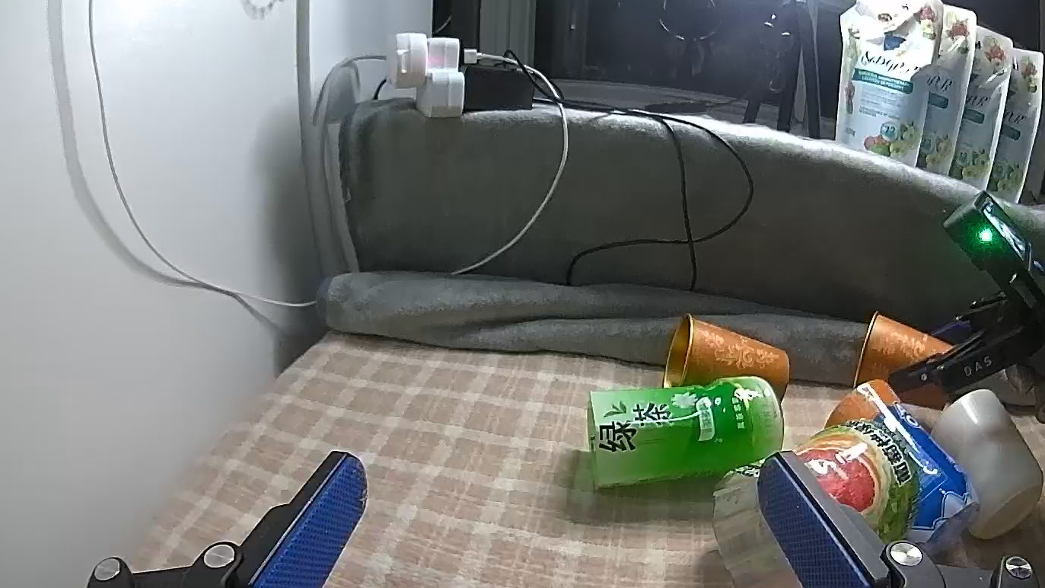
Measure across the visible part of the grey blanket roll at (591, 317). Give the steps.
Actual span: about 5.8 cm
Endpoints: (588, 354), (595, 286)
Span in pixels = sqrt((595 - 588)^2 + (354 - 286)^2) = 68 px
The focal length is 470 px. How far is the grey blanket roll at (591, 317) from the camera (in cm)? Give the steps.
Distance = focal length * actual span / span in pixels = 470 * 5.8 / 68 = 40.1 cm
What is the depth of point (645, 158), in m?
0.35
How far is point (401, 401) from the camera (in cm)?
33.1
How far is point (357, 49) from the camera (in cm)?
43.2
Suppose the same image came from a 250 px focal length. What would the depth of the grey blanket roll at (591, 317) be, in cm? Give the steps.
Distance = focal length * actual span / span in pixels = 250 * 5.8 / 68 = 21.3 cm
